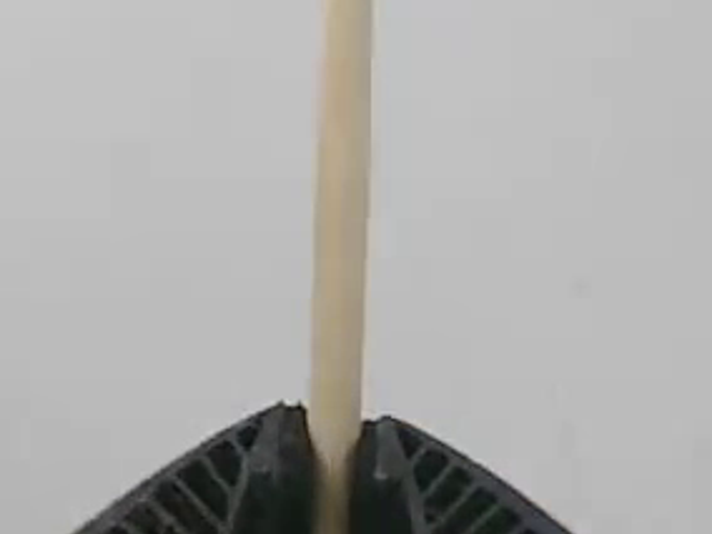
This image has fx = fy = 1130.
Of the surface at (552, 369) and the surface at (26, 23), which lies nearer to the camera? The surface at (552, 369)
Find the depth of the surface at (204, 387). About 470 mm
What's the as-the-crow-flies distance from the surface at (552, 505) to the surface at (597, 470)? About 22 mm
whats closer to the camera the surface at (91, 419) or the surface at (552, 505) The surface at (552, 505)
